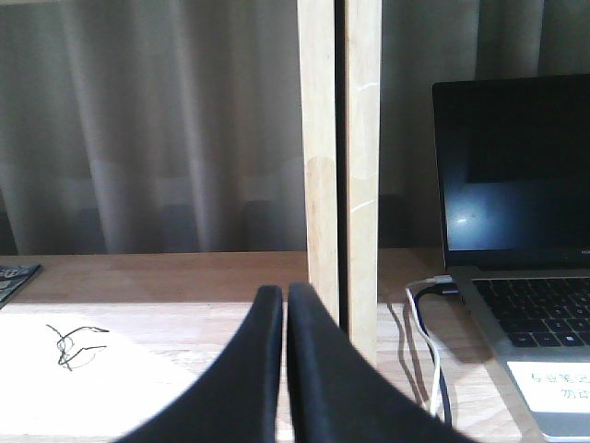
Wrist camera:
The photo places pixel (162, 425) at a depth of 6.3 cm.
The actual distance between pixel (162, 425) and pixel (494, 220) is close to 50.3 cm.
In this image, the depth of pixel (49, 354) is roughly 40.0 cm.
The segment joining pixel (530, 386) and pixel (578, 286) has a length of 17.0 cm.
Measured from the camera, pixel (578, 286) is 45.2 cm away.
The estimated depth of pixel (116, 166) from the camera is 64.8 cm.
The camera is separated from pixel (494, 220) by 50.0 cm.
